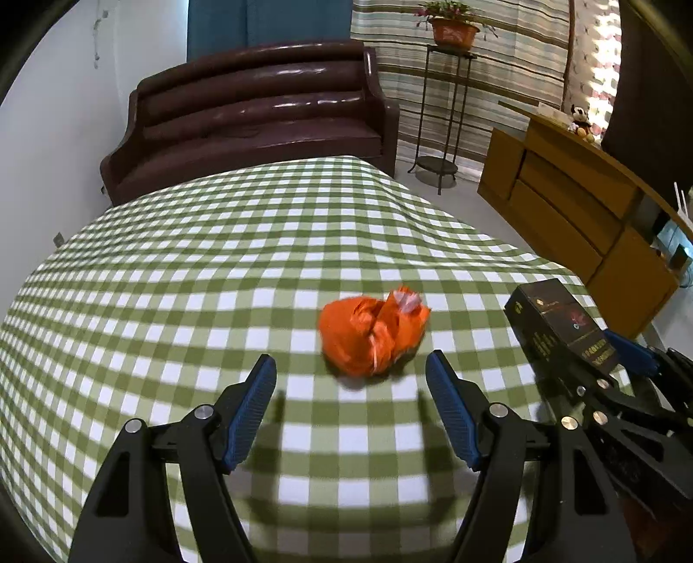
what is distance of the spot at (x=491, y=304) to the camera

The spot at (x=491, y=304) has a depth from the camera of 17.2 centimeters.

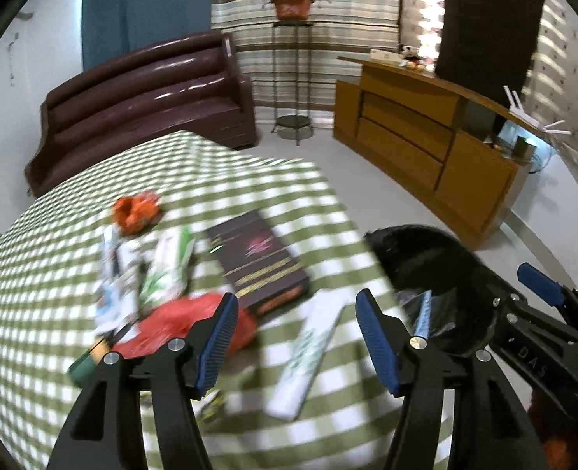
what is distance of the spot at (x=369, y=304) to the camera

The spot at (x=369, y=304) has a depth from the camera of 9.9 centimeters.

